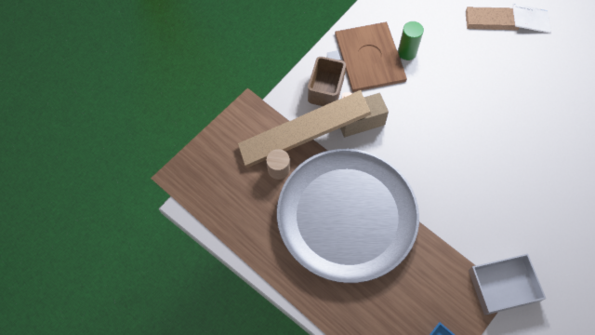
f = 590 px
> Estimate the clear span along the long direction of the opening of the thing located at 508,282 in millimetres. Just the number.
95
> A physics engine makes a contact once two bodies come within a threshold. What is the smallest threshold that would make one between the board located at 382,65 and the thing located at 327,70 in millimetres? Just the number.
8
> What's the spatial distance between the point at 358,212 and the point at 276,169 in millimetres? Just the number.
166
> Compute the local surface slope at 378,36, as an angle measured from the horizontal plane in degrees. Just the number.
0
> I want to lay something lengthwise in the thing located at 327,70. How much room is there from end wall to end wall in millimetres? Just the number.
72
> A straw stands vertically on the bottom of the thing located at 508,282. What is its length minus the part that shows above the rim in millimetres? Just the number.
24
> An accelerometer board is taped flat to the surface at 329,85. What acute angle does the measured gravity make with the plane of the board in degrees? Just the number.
90
